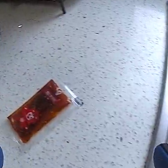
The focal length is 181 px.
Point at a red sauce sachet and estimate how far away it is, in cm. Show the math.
Pixel: (45, 111)
Endpoints: (15, 131), (62, 90)
Size in pixels = √((62 − 15)² + (131 − 90)²) = 62 px
Physical size ≈ 6.7 cm
Depth = focal length × physical size ÷ size in pixels = 181 × 6.7 ÷ 62 = 19.6 cm
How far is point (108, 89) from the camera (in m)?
0.19
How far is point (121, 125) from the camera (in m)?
0.18
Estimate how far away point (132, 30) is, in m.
0.22
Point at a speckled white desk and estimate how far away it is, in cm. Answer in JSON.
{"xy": [83, 32], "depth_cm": 22.0}
